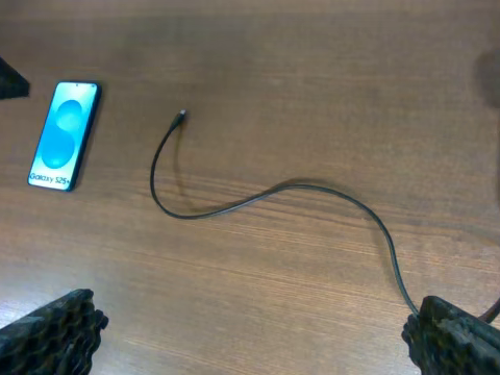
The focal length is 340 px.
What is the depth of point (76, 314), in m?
0.086
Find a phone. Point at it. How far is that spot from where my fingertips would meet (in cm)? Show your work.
Where the fingertips would meet: pixel (257, 310), depth ≈ 9.5 cm
Phone: pixel (64, 140), depth ≈ 47.4 cm
Ahead = object depth - fingertip depth = 47.4 - 9.5 = 37.9 cm
Right of the fingertips ≈ -27.4 cm
Down from the fingertips ≈ -10.0 cm
Total distance = √(ahead² + right² + down²) = √(37.9² + (-27.4)² + (-10.0)²) = 47.8 cm
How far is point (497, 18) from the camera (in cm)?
39.2
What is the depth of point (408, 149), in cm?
37.9
